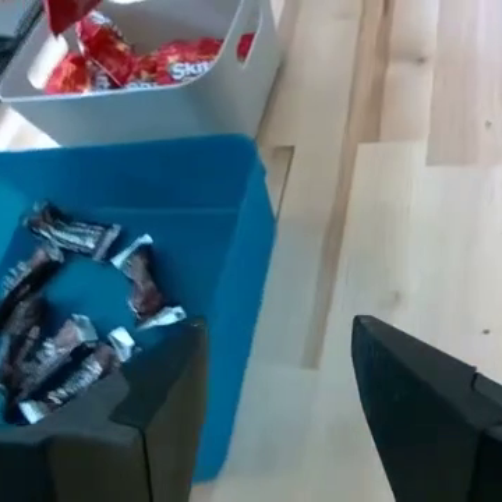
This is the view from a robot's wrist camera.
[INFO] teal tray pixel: (244, 279)
